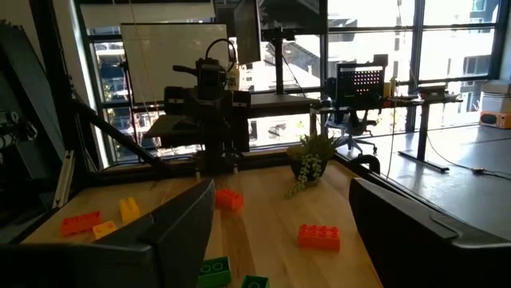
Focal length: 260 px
**Question:** As seen in the frame, on which horizontal side of the red-orange block @ [318, 237] are the fingertips? Format: JSON
**Answer:** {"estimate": "left"}

**Question:** Going sideways, which direction moves the gripper toward the green block @ [215, 269]: right or left? Format: JSON
**Answer:** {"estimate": "left"}

**Question:** Hey, if I nudge the gripper 0.069 metres forward, are the fingertips going to end up short of the green block @ [215, 269]? Format: JSON
**Answer:** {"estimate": true}

